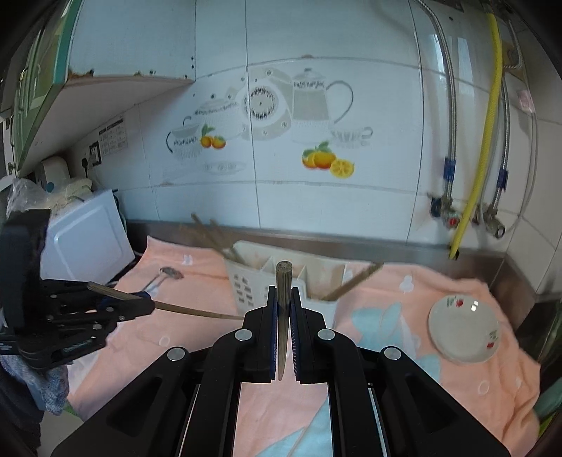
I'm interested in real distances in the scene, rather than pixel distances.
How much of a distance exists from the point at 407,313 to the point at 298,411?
293 millimetres

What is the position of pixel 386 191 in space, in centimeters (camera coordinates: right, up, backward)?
(20.2, 9.2, -37.1)

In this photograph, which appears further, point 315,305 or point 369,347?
point 369,347

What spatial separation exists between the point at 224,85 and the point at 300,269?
387mm

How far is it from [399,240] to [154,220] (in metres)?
0.66

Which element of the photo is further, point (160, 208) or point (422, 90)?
point (160, 208)

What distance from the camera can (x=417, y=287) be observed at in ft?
1.32

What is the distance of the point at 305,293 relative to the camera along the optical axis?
0.983 ft

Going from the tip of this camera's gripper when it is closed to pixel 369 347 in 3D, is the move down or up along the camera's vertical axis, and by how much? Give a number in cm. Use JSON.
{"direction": "down", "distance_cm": 15.6}

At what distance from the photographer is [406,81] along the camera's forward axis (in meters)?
0.25

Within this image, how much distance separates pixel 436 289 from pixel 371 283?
0.525 ft

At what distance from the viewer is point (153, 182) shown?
0.51 metres

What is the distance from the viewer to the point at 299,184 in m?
0.42

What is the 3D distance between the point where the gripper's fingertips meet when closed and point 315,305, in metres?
0.19

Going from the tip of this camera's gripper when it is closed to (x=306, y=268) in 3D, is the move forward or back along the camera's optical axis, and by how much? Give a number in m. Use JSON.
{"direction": "forward", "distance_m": 0.221}

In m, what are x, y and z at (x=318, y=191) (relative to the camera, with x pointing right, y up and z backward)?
(0.074, 0.094, -0.412)

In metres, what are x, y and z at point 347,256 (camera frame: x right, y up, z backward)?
(0.140, -0.035, -0.435)

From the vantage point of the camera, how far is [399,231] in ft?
1.32

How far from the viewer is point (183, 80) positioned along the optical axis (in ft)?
1.04

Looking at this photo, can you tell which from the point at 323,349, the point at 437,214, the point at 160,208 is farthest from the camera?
the point at 160,208

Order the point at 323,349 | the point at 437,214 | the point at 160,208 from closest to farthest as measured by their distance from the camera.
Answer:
the point at 323,349 < the point at 437,214 < the point at 160,208

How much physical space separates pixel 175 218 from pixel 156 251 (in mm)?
127

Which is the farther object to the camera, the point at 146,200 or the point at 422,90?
the point at 146,200

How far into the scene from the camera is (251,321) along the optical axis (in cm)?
9.0

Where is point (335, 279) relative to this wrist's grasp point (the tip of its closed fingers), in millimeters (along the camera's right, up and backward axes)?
(86, -28, -202)

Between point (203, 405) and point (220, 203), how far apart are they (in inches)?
18.86

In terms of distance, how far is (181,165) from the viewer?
46.2 centimetres
